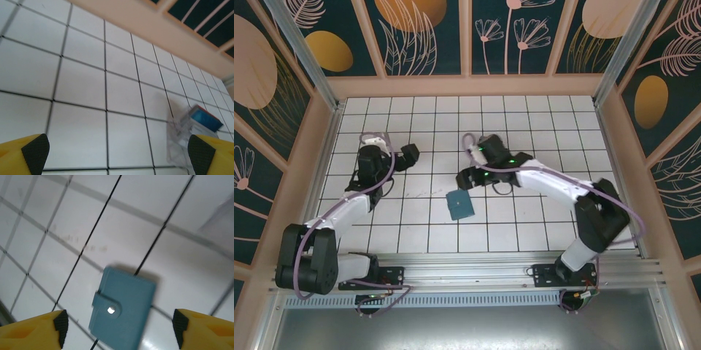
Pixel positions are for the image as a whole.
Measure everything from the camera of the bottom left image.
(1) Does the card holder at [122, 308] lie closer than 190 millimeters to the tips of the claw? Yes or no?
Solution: yes
